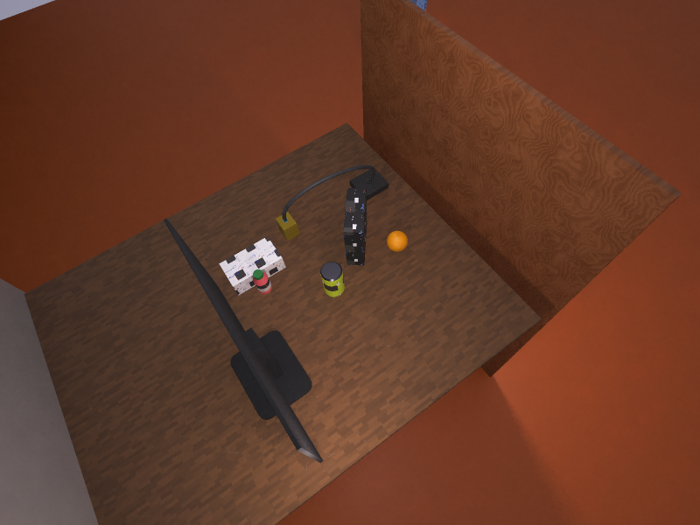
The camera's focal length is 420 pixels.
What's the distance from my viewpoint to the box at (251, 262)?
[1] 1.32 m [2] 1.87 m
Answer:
1
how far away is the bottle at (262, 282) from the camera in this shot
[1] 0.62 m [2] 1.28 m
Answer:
2
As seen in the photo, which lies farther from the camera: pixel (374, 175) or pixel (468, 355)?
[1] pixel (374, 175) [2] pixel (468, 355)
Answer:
1
